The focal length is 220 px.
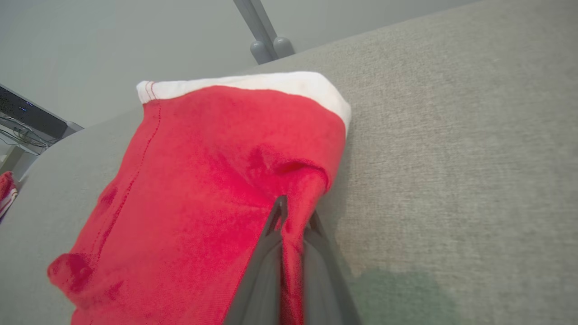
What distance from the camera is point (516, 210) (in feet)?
0.32

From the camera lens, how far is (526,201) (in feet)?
0.32

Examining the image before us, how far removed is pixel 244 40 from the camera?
52.9cm

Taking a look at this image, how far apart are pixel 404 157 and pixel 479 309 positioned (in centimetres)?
8.1

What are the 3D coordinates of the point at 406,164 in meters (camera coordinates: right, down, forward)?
(0.069, -0.009, 0.129)

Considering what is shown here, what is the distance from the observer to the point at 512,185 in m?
0.10

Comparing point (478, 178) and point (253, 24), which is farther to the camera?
point (253, 24)

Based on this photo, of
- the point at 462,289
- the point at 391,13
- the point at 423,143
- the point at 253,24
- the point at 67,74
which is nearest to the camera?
the point at 462,289

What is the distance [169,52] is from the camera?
58.1 centimetres

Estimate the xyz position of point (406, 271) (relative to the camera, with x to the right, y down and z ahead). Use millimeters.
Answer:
(55, 43, 103)

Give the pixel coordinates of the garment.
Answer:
(216, 180)

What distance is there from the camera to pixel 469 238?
0.10 m

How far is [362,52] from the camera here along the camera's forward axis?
20.2cm

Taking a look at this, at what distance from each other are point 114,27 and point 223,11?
0.969 feet

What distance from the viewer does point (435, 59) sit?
0.537 ft

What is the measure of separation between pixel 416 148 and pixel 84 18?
791mm

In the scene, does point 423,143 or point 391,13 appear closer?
point 423,143

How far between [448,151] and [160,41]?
69.0 centimetres
